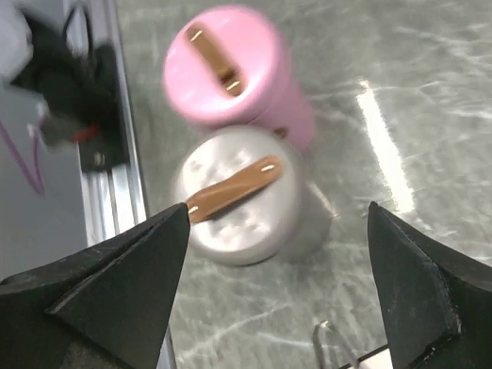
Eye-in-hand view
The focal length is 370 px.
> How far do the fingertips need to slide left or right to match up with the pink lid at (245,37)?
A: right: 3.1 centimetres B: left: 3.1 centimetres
B
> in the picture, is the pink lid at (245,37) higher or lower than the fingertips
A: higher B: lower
A
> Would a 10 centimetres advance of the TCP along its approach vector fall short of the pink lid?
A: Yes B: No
A
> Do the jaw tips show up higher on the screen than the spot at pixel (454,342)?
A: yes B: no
A
